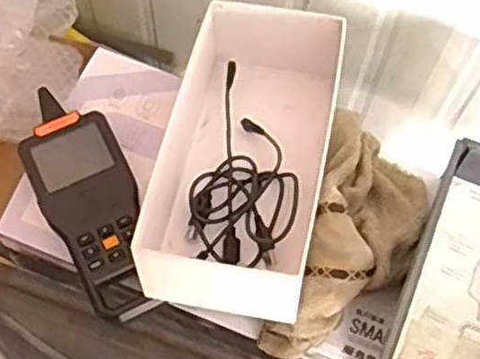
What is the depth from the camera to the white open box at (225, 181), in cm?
60.3
